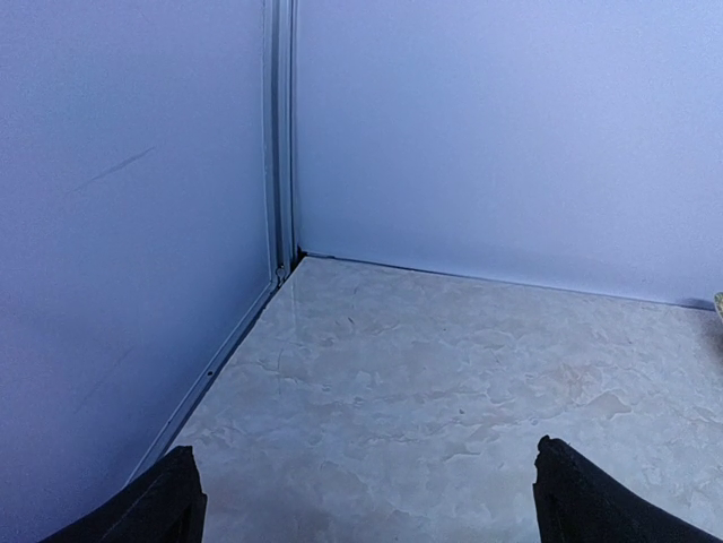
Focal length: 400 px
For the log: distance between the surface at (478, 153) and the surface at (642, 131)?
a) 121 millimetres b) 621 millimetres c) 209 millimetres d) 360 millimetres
c) 209 millimetres
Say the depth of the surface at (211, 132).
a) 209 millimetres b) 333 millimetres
b) 333 millimetres
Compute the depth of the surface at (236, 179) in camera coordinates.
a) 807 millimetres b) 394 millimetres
b) 394 millimetres
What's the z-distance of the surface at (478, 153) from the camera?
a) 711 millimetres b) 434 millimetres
b) 434 millimetres
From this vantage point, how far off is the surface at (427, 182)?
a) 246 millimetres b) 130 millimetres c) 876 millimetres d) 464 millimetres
d) 464 millimetres
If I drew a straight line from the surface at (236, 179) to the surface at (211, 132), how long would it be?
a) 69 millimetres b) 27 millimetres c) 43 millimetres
a) 69 millimetres
